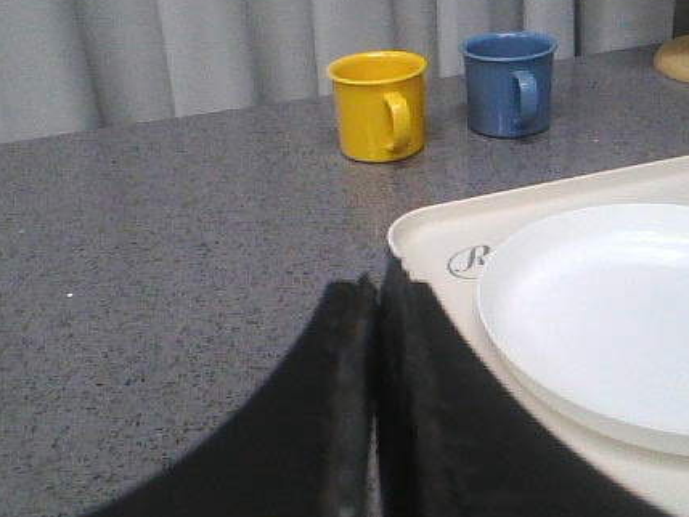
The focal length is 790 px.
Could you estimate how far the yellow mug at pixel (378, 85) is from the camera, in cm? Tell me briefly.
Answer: From the viewpoint of this photo, the yellow mug at pixel (378, 85) is 57.6 centimeters away.
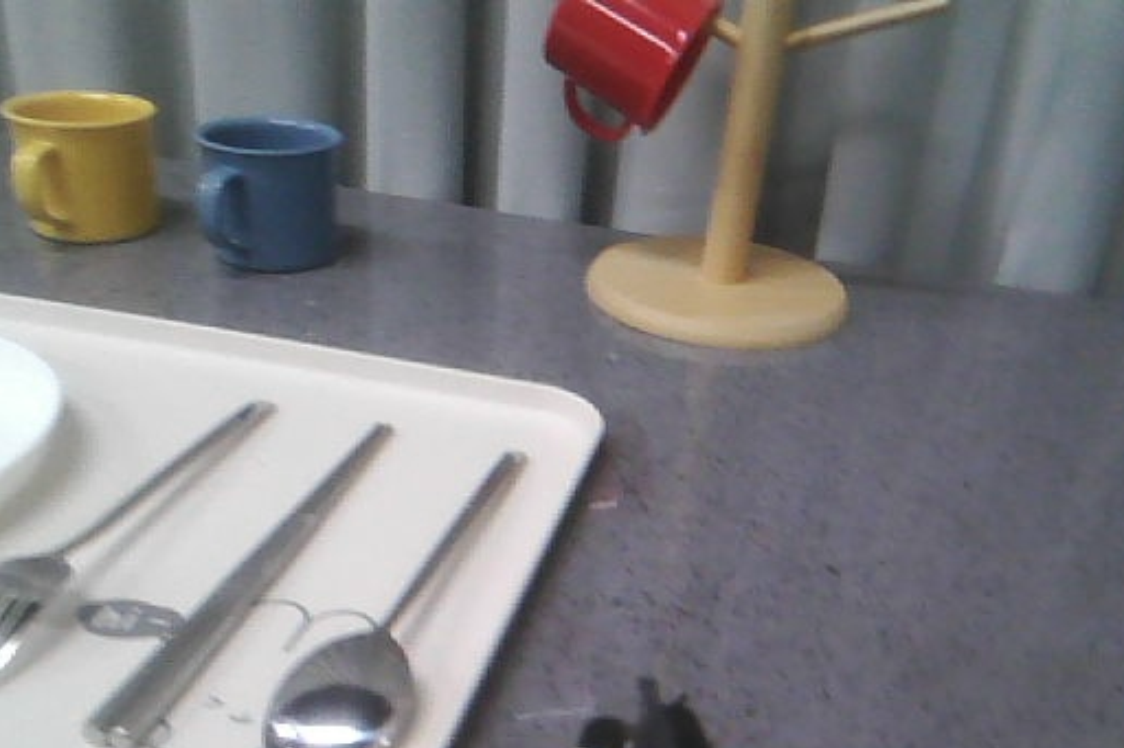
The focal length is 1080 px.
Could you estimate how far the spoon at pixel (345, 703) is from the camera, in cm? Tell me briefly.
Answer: From the viewpoint of this photo, the spoon at pixel (345, 703) is 29.7 centimeters away.
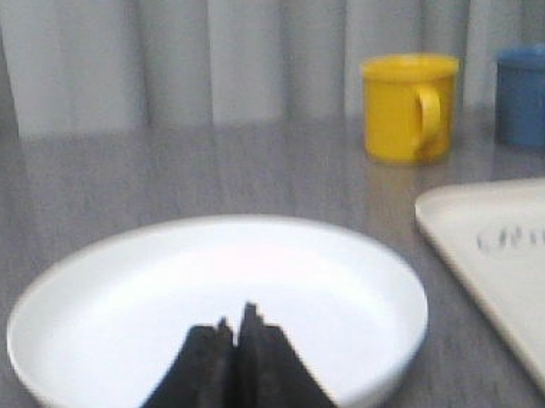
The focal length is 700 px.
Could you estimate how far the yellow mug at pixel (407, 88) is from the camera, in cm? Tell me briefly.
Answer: From the viewpoint of this photo, the yellow mug at pixel (407, 88) is 54.2 centimeters away.
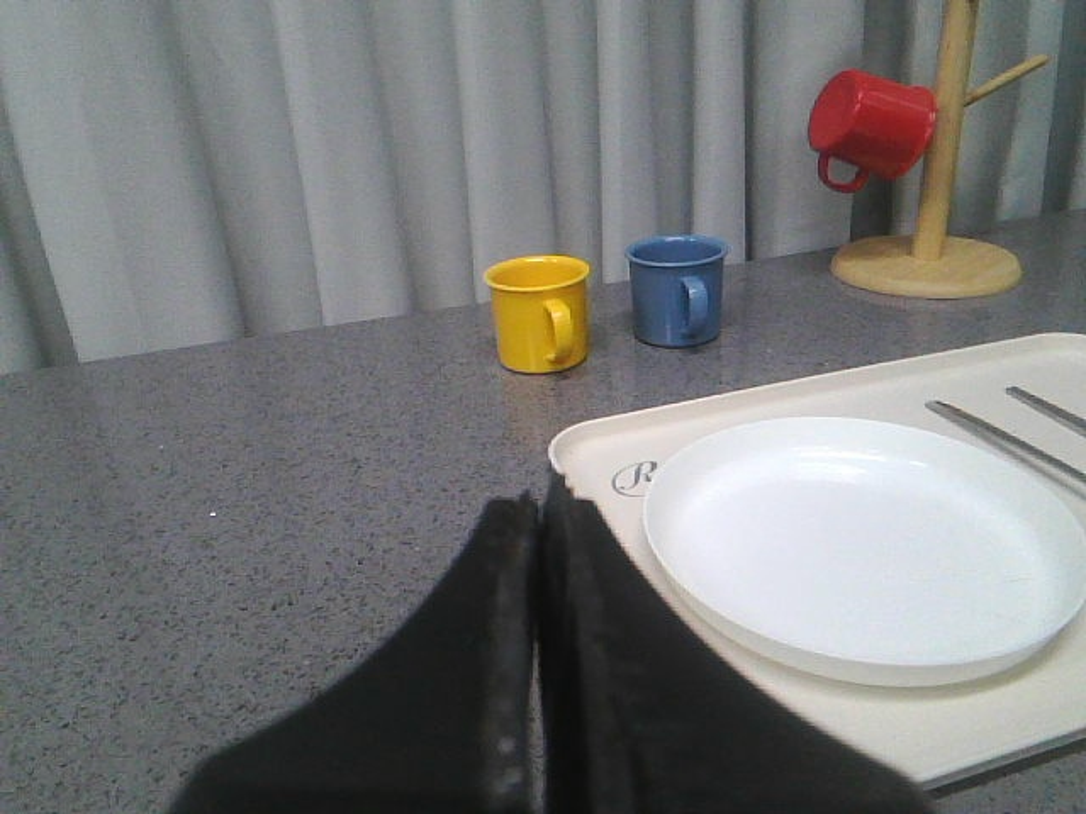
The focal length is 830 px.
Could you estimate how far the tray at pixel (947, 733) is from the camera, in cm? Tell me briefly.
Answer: From the viewpoint of this photo, the tray at pixel (947, 733) is 29.3 centimeters away.
